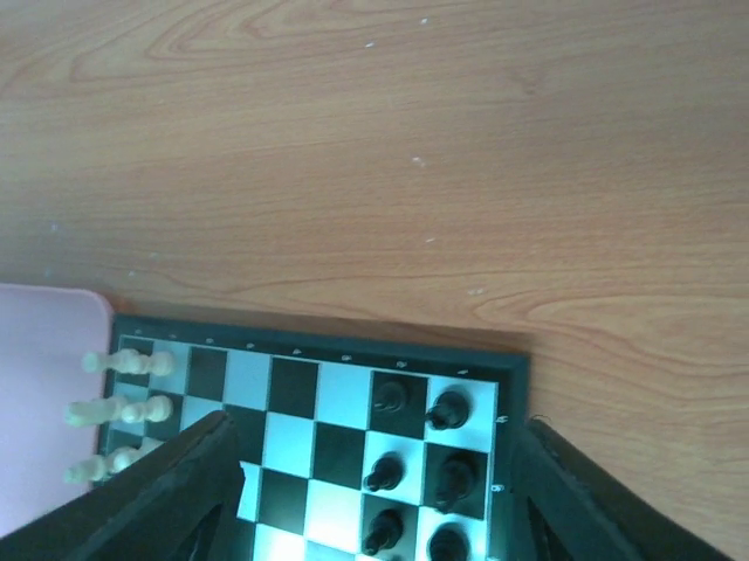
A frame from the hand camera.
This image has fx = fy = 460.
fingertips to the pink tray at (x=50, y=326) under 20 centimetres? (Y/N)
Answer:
N
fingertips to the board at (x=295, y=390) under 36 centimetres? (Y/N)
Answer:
Y
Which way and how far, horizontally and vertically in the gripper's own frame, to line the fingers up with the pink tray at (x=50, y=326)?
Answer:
27.1 centimetres left, 12.4 centimetres down
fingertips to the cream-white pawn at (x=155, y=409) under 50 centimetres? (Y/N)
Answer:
Y
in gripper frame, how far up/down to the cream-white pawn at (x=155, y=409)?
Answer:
12.7 centimetres down
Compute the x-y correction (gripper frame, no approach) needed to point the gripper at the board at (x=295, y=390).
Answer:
4.9 centimetres left, 9.8 centimetres down
